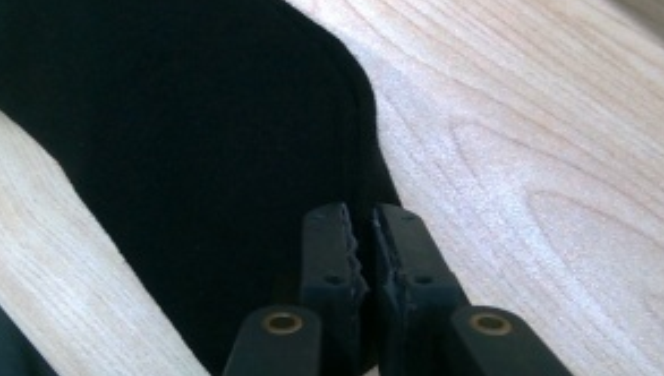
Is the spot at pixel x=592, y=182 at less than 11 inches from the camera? Yes.
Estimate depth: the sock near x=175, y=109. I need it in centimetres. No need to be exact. ~15 centimetres.
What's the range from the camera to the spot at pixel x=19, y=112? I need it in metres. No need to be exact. ~0.15 metres.
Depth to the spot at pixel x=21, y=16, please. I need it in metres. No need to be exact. ~0.16 metres.
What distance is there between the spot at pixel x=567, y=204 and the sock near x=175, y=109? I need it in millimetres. ~114 millimetres.
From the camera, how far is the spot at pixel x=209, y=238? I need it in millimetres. ~134 millimetres.
